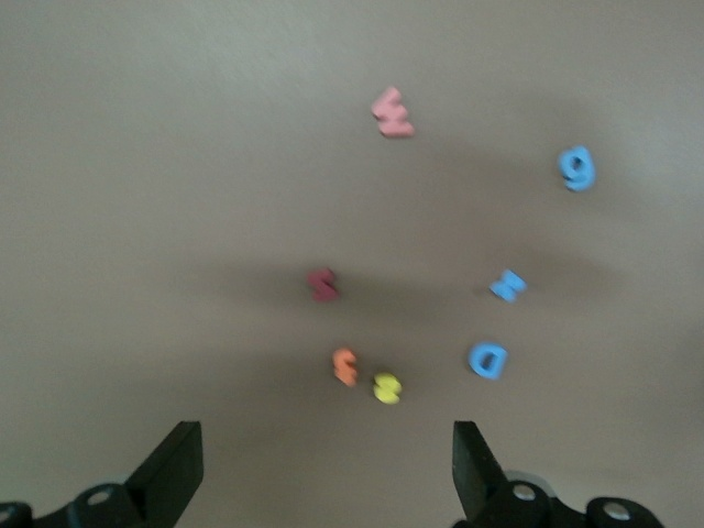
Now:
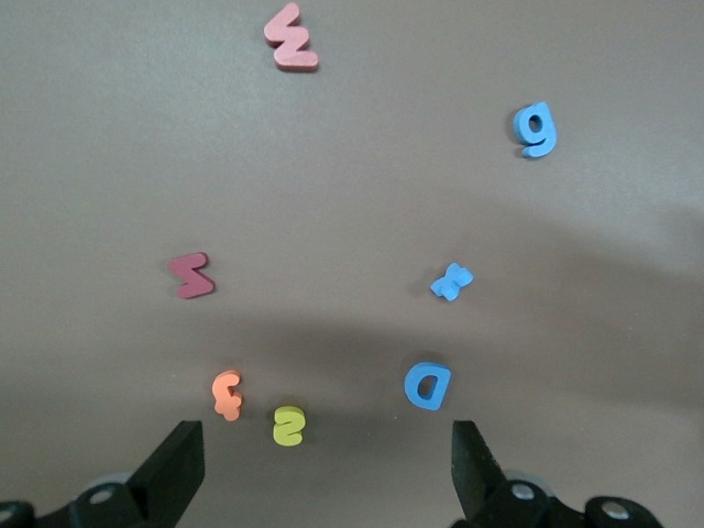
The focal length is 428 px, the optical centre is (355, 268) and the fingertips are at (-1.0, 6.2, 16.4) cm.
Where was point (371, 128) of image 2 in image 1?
[451, 174]
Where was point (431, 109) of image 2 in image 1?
[496, 157]
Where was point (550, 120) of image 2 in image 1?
[590, 161]
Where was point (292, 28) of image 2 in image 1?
[393, 105]
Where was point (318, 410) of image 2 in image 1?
[407, 377]
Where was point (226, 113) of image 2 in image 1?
[344, 170]
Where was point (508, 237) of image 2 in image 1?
[553, 251]
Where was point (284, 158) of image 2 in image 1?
[386, 200]
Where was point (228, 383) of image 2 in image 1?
[344, 358]
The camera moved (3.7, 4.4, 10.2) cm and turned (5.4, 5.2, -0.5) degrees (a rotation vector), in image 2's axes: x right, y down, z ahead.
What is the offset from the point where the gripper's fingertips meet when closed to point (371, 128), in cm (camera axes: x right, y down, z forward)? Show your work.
Same point in image 1: (451, 174)
Lens distortion: small
With the camera's turn undone = (451, 174) rotated by (-5.4, -5.2, 0.5) degrees = (410, 217)
Parallax in y = 217 - 128 = 89 px
Pixels from centre = 217 - 268 = -51 px
Depth = (focal length × move down - pixels from centre × move ahead) / parallax = (428 × 4.4 - (-51) × 10.2) / 89 = (1883.2 - (-520.2)) / 89 = 2403.4 / 89 = 27.0 cm
Right of the camera = (x - centre x) × depth / focal length = (371 - 355) × 27.0 / 428 = 1.0 cm
Down from the camera = (y - centre y) × depth / focal length = (128 - 268) × 27.0 / 428 = -8.8 cm
From the fingertips = (right, down, depth) - fingertips = (1.0, -8.8, 27.0) - (-1.0, 6.2, 16.4) = (2.0, -15.0, 10.6) cm
Would the fingertips close on that exact spot? no
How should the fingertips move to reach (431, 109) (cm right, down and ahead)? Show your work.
Same point in image 1: (496, 157)
Lens distortion: small
With the camera's turn undone = (496, 157) rotated by (-5.4, -5.2, 0.5) degrees = (453, 202)
Parallax in y = 202 - 109 = 93 px
Pixels from centre = 202 - 268 = -66 px
Depth = (focal length × move down - pixels from centre × move ahead) / parallax = (428 × 4.4 - (-66) × 10.2) / 93 = (1883.2 - (-673.2)) / 93 = 2556.4 / 93 = 27.5 cm
Right of the camera = (x - centre x) × depth / focal length = (431 - 355) × 27.5 / 428 = 4.9 cm
Down from the camera = (y - centre y) × depth / focal length = (109 - 268) × 27.5 / 428 = -10.2 cm
From the fingertips = (right, down, depth) - fingertips = (4.9, -10.2, 27.5) - (-1.0, 6.2, 16.4) = (5.9, -16.4, 11.1) cm
Would the fingertips close on that exact spot? no
